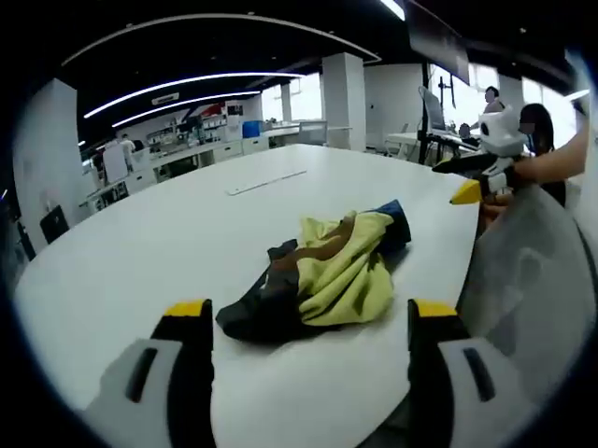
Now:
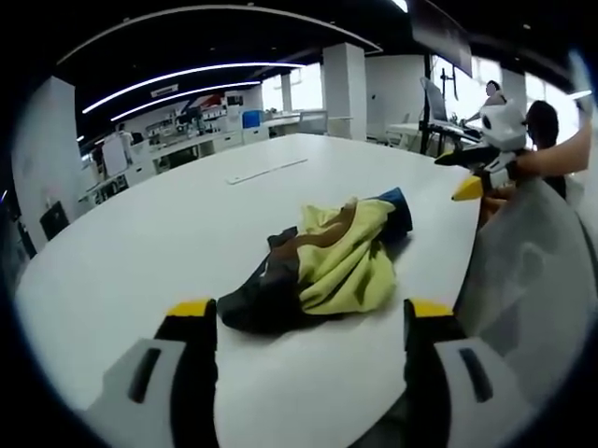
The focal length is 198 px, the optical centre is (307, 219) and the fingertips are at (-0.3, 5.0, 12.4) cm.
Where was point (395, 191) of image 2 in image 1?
[394, 204]
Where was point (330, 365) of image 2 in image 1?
[329, 374]
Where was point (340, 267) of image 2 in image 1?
[339, 279]
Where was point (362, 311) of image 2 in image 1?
[360, 322]
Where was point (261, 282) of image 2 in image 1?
[261, 294]
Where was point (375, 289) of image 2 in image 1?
[373, 301]
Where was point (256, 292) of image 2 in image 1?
[256, 304]
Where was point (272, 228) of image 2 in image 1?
[271, 240]
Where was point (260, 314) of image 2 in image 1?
[260, 325]
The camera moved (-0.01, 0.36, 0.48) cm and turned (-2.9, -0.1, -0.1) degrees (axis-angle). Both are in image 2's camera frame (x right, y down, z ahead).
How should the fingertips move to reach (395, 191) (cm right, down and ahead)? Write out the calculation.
Same point in image 1: (394, 204)
Lens distortion: small
With the camera's turn undone = (394, 204) rotated by (2.9, 0.1, 0.1) degrees = (395, 194)
Disparity in y = 194 - 191 = 3 px, too small to triangulate
Depth ~ 27.1 cm
Right of the camera ~ 13.0 cm
Down from the camera ~ -4.1 cm
Offset = (right, down, depth) - fingertips = (13.0, -4.1, 27.1) - (-0.3, 5.0, 12.4) = (13.3, -9.1, 14.7) cm
Between the fingers? no
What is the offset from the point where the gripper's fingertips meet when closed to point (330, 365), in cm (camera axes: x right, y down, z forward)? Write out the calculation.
Same point in image 1: (329, 374)
Lens distortion: too large to triangulate
Depth ~ 14.5 cm
Right of the camera ~ 2.1 cm
Down from the camera ~ 13.5 cm
Offset = (right, down, depth) - fingertips = (2.1, 13.5, 14.5) - (-0.3, 5.0, 12.4) = (2.4, 8.5, 2.1) cm
Between the fingers? no
